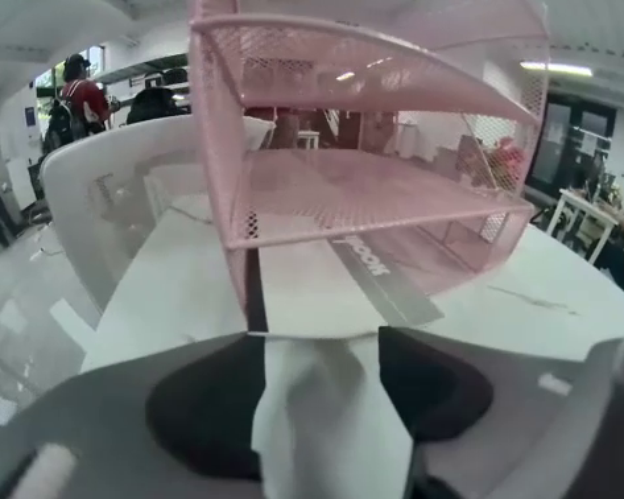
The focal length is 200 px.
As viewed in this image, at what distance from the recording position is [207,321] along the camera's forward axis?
0.425 ft

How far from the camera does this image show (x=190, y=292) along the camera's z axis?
0.147 m

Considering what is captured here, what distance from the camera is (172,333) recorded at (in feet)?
0.389

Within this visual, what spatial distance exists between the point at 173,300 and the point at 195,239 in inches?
3.27

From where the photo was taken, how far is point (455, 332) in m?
0.134

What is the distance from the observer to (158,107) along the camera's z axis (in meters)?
0.747

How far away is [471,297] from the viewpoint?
0.156 metres

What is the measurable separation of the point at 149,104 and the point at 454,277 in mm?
1342

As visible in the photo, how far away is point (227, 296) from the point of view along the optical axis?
148 millimetres

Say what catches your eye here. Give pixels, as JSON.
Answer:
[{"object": "pink wire-mesh desk organizer", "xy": [354, 86]}, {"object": "thin grey paper notebook", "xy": [383, 273]}]

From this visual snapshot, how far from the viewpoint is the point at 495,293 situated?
0.158m

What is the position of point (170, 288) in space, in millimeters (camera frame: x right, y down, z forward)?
(-118, 34, 148)

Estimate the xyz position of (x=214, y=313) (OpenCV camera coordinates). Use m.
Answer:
(-0.071, 0.047, 0.135)
